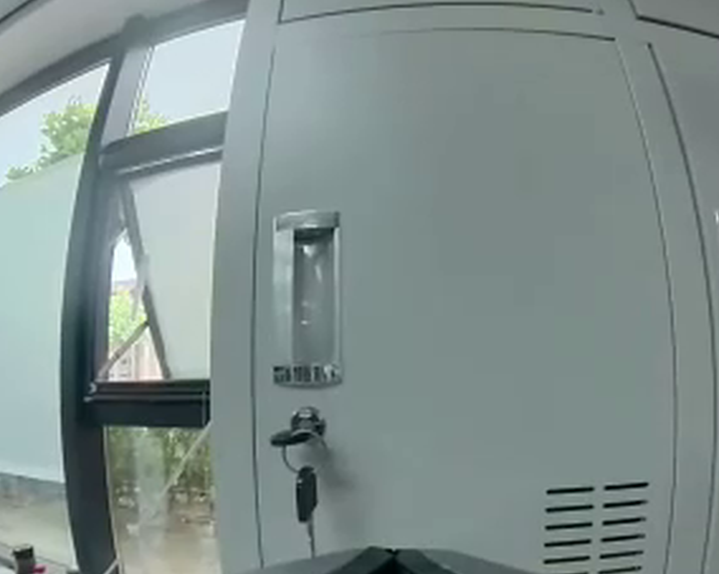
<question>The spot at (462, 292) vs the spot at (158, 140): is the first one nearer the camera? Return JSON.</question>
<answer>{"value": true}</answer>
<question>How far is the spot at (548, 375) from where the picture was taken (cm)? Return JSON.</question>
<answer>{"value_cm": 19.9}</answer>
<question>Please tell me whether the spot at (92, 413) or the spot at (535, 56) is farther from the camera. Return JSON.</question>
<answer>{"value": "spot at (92, 413)"}</answer>
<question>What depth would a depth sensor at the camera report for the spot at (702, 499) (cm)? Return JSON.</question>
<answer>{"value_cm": 16.2}</answer>
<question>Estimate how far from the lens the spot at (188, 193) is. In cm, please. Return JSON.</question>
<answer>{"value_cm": 124.7}</answer>
